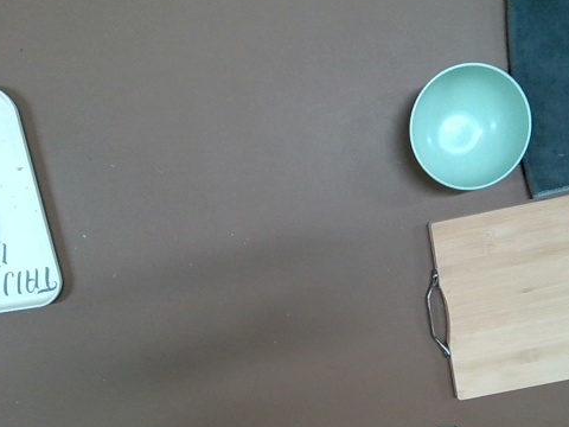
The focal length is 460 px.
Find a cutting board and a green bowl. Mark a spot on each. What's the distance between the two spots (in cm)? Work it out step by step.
Cutting board: pixel (545, 303), depth ~ 57.5 cm
Green bowl: pixel (471, 125), depth ~ 53.6 cm
Offset in the image plane ~ 23.6 cm
Depth offset = 57.5 - 53.6 = 3.9 cm
Distance = sqrt(offset in the image plane**2 + depth offset**2) = sqrt(23.6**2 + 3.9**2) = 23.9 cm
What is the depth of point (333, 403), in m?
0.607
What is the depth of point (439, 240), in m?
0.559
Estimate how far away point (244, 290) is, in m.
0.579
